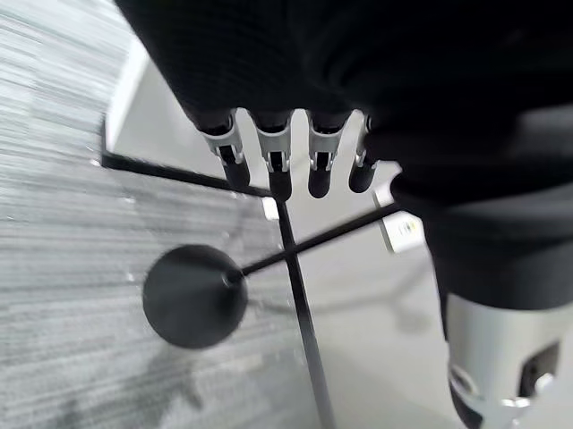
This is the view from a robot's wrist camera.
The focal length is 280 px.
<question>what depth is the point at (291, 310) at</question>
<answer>Estimated at 818 mm.</answer>
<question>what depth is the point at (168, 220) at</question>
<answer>Estimated at 661 mm.</answer>
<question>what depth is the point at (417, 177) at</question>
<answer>Estimated at 72 mm.</answer>
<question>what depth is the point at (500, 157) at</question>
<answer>Estimated at 51 mm.</answer>
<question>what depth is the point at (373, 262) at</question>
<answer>Estimated at 660 mm.</answer>
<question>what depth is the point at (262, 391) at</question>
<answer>Estimated at 656 mm.</answer>
